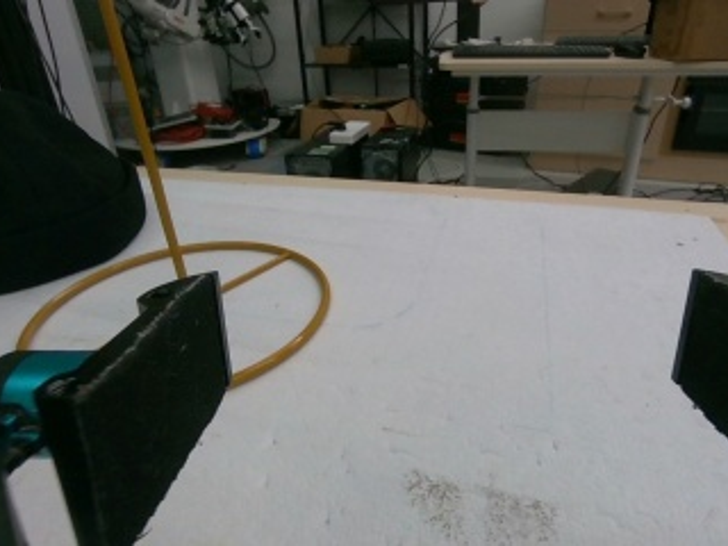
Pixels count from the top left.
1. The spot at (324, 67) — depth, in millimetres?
2966mm.
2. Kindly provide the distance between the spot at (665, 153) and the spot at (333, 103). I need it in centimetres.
173.0cm.
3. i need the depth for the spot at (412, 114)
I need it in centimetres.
267.2cm.
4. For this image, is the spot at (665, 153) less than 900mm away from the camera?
No.
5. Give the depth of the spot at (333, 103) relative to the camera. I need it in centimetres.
279.6cm.
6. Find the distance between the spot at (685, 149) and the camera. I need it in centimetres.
218.4cm.
